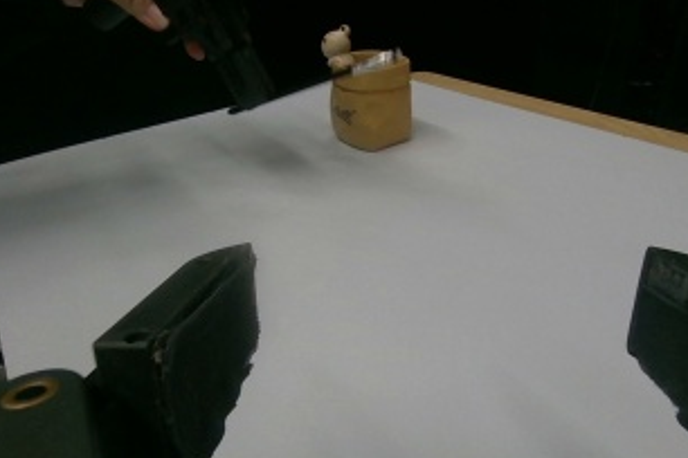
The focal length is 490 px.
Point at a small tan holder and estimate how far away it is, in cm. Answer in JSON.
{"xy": [369, 97], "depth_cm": 43.7}
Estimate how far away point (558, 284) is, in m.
0.288
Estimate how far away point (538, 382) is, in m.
0.228
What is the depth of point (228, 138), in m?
0.523
